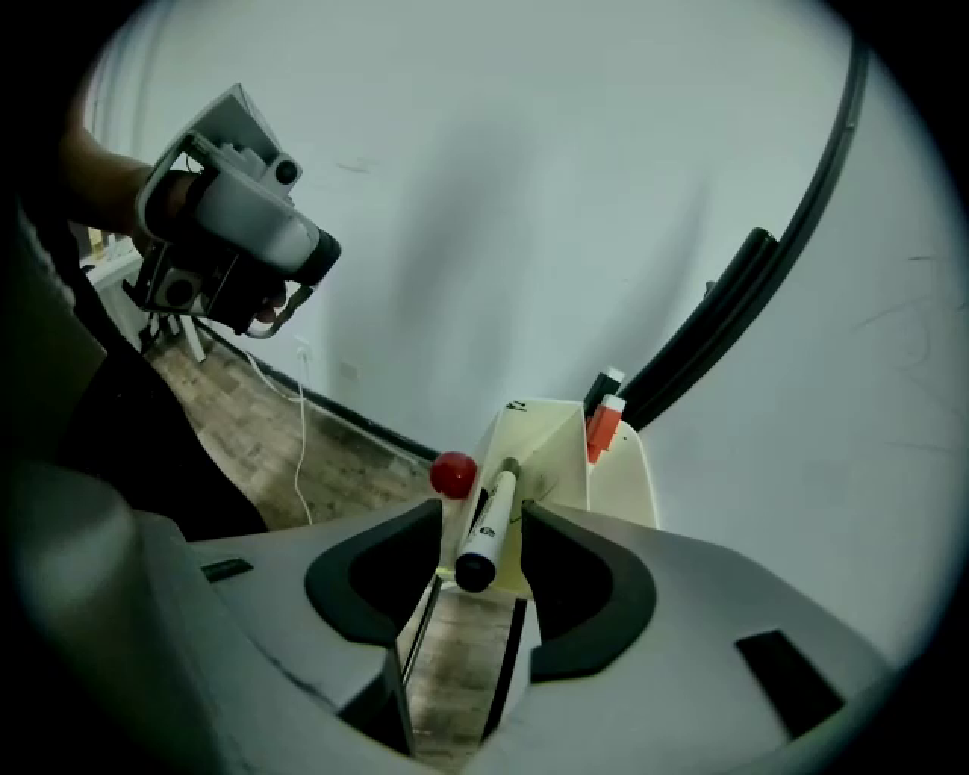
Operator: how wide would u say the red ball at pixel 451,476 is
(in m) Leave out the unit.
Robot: 0.028
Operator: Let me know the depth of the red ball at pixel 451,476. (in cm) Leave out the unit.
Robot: 13.2
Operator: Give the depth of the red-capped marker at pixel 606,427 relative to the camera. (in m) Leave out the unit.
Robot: 0.127
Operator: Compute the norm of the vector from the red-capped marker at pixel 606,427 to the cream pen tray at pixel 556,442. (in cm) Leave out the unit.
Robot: 4.1
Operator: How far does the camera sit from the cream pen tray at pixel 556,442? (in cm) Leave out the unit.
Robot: 15.8
